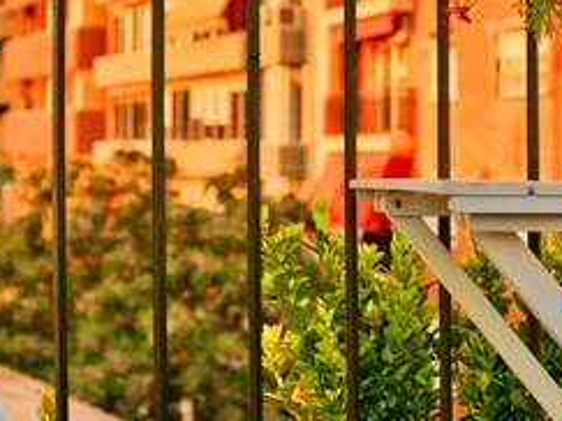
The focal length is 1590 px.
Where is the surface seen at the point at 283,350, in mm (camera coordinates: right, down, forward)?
(5, 240, 2744)

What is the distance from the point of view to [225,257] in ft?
48.2

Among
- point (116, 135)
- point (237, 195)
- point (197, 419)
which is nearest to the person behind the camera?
point (197, 419)

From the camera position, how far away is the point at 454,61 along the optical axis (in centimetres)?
1522

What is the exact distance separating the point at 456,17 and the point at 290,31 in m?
17.2

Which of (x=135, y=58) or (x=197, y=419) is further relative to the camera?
(x=135, y=58)

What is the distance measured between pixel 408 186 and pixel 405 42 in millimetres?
14856

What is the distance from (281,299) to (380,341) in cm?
20

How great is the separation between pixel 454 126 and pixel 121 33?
13.6 metres

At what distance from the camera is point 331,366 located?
2.69 meters

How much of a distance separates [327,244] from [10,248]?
13.1 meters

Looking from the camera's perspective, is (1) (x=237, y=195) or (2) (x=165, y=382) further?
(1) (x=237, y=195)

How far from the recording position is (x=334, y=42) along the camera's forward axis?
61.0 ft

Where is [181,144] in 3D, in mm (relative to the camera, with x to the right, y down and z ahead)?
(-1434, -959, 23217)

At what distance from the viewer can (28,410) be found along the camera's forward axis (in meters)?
6.79

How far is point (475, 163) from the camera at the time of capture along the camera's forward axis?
15.2 meters

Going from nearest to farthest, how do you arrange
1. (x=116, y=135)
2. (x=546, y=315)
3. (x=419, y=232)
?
(x=546, y=315)
(x=419, y=232)
(x=116, y=135)

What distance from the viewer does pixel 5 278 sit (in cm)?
1538

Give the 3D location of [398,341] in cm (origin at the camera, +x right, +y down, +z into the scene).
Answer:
(20, 22, 265)

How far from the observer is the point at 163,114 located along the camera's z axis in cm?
238

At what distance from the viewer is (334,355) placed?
106 inches

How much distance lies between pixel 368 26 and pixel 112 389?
565cm

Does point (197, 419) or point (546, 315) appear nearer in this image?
point (546, 315)
